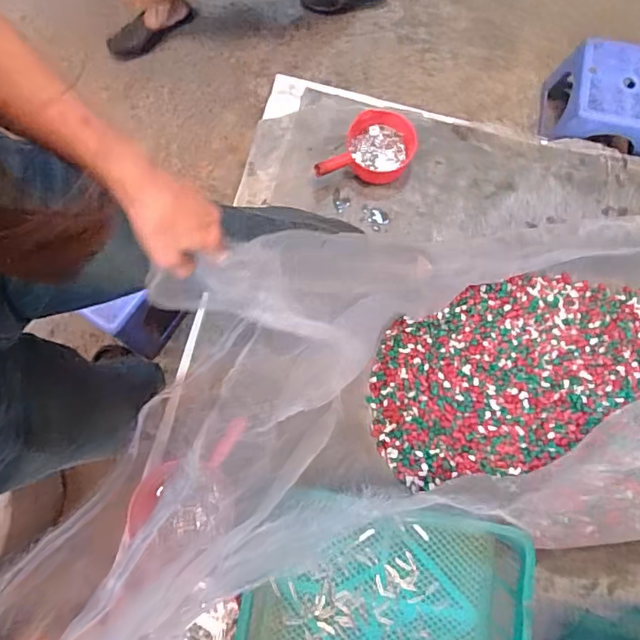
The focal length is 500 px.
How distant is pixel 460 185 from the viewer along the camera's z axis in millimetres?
1104

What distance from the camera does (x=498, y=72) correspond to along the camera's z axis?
1.28 m

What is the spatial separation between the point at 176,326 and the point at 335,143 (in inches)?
22.05

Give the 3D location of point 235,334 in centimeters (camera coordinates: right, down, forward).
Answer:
(-11.5, 1.9, 69.5)

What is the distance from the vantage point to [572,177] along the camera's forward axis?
1087 millimetres

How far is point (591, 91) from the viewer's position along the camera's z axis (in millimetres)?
1053

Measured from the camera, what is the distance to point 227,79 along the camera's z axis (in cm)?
131.0

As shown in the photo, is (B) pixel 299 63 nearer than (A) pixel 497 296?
No

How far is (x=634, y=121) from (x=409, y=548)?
101.8 centimetres

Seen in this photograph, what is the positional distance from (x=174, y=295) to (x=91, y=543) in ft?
2.18

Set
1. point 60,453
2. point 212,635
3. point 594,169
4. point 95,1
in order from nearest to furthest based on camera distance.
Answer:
point 60,453 → point 212,635 → point 594,169 → point 95,1

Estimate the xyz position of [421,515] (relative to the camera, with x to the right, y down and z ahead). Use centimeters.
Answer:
(19.4, 36.8, 95.6)

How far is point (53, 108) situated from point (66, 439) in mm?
437

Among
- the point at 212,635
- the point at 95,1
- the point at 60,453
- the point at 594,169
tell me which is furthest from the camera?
the point at 95,1

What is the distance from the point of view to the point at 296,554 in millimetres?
976

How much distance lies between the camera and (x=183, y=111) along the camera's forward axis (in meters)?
1.31

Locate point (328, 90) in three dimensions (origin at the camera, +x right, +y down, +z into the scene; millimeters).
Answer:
(22, -548, 1160)

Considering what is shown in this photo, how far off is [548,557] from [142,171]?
1.01 meters

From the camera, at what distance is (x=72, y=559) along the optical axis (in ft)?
2.99

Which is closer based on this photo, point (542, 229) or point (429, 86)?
point (542, 229)

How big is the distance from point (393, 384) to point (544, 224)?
49.3 cm

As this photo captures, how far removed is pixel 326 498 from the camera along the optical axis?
0.99 meters

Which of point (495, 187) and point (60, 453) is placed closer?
point (60, 453)
